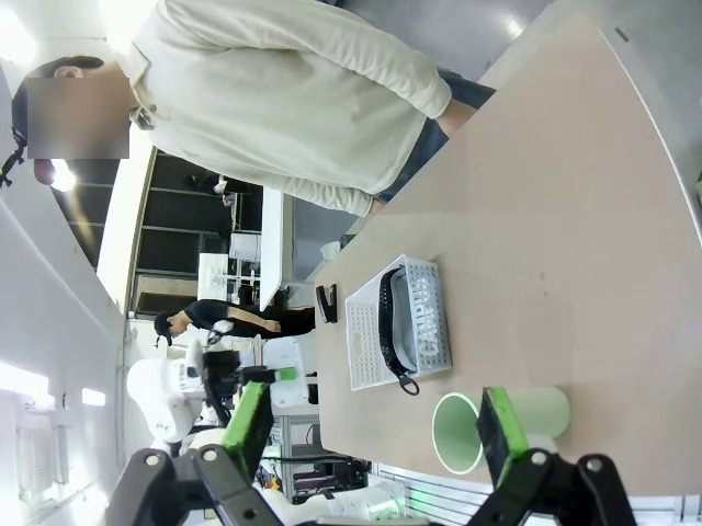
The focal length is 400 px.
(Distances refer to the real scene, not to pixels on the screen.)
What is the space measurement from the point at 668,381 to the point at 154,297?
21.156ft

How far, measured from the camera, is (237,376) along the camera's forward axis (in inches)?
28.67

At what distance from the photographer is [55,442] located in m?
2.41

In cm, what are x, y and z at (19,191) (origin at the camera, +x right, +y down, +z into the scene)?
(-224.6, -54.5, 197.6)

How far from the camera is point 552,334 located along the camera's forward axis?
17.85 inches

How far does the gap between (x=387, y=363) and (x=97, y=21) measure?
14.255 feet

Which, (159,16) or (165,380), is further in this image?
(165,380)

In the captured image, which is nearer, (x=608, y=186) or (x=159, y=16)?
(x=608, y=186)

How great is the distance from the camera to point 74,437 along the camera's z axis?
2.85 meters

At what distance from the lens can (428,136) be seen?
816mm

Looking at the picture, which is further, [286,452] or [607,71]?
[286,452]

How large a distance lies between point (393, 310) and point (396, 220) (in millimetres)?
263

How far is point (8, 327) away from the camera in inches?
74.96

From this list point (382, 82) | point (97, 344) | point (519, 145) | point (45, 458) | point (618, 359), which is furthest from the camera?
point (97, 344)

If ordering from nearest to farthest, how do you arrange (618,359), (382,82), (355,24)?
(618,359)
(355,24)
(382,82)

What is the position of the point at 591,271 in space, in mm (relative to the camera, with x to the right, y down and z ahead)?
(280, -1, 404)

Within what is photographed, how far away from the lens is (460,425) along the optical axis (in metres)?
0.42

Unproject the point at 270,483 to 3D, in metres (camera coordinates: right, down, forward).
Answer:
(-0.530, 1.395, 2.323)

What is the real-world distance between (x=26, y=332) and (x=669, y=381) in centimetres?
327.7

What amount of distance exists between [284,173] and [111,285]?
5.36 m

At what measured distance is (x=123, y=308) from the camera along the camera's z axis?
508.6 centimetres

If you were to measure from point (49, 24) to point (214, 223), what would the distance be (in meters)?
4.05

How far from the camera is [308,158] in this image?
792mm
